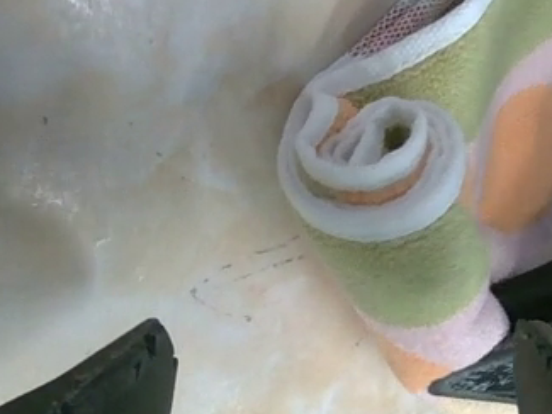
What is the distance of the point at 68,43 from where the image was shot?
0.456ft

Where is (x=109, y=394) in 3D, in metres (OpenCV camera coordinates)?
(-0.024, 0.027, 0.106)

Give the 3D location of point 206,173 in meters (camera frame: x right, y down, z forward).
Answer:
(-0.015, -0.007, 0.168)

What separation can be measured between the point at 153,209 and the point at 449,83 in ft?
0.243

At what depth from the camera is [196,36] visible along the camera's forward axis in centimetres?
15.3

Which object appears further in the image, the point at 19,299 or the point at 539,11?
the point at 539,11

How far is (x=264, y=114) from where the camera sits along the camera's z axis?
0.171m

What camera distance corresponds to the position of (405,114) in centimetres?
15.7

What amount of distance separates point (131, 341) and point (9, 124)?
0.046 metres

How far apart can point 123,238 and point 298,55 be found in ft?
0.187

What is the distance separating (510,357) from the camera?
196 mm

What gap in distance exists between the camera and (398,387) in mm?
252

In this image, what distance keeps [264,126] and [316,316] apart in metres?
0.065

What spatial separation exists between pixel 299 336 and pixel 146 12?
0.341 ft

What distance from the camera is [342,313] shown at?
0.218 meters

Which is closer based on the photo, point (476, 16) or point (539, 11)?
point (476, 16)

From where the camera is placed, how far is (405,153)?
149mm

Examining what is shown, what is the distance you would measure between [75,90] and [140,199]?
0.092 ft

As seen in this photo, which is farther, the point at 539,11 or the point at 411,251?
the point at 539,11

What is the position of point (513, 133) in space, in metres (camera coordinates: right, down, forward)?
(0.069, -0.021, 0.208)

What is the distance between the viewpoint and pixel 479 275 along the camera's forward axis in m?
0.169
